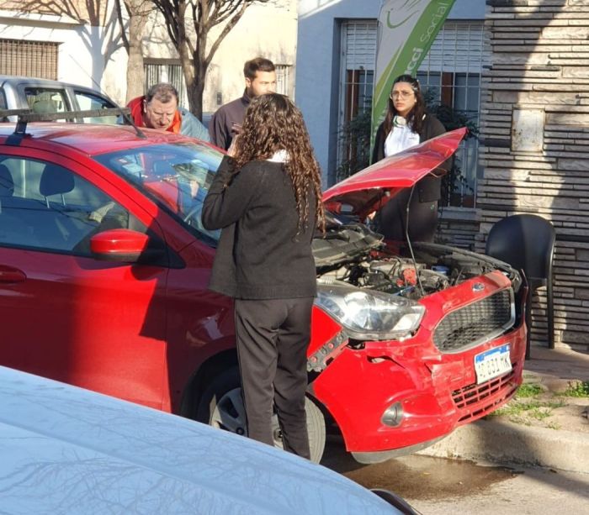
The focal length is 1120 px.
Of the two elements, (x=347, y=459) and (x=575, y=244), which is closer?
(x=347, y=459)

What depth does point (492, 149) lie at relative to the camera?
8.54 meters

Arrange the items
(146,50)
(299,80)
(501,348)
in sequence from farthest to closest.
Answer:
1. (146,50)
2. (299,80)
3. (501,348)

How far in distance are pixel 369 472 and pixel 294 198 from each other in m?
1.82

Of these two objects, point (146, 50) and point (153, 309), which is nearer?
point (153, 309)

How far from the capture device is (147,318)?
519 cm

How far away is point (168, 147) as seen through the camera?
5934 millimetres

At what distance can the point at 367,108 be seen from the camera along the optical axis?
40.6 feet

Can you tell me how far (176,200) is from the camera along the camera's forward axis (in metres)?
5.45

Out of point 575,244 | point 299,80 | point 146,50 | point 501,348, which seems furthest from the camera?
point 146,50

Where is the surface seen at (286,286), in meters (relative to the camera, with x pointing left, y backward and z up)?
(0.03, -4.67, -0.12)

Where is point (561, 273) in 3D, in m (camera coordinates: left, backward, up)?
(-2.00, -8.40, -0.12)

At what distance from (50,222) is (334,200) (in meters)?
1.53

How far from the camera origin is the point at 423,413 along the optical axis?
5.14 meters

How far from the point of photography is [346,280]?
560 centimetres

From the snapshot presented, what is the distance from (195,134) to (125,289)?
273 cm

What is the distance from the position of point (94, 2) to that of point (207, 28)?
10745mm

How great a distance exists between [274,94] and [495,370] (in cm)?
185

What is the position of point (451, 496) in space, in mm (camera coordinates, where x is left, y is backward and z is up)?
(-759, -5430, -1159)

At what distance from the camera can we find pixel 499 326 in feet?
19.2

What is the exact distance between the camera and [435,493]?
5477 mm

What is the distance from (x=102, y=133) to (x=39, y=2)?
69.7ft

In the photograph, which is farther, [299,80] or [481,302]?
[299,80]
